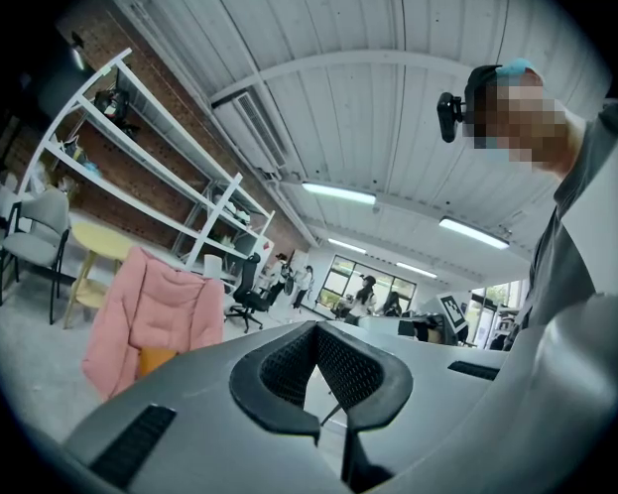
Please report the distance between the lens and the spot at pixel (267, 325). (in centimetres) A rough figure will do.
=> About 259 centimetres from the camera.
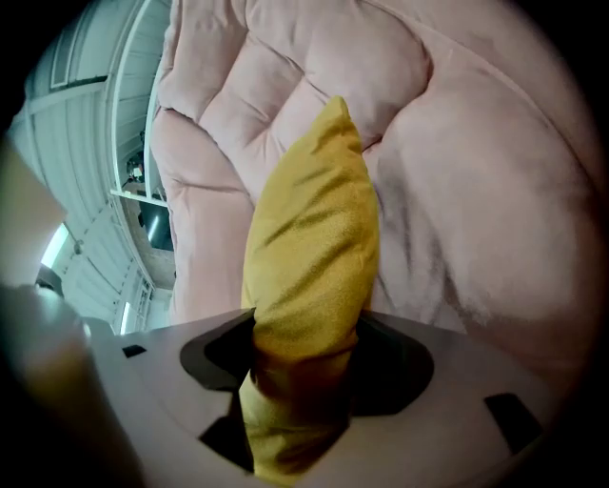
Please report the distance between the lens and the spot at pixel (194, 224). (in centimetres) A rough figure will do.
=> About 28 centimetres from the camera.
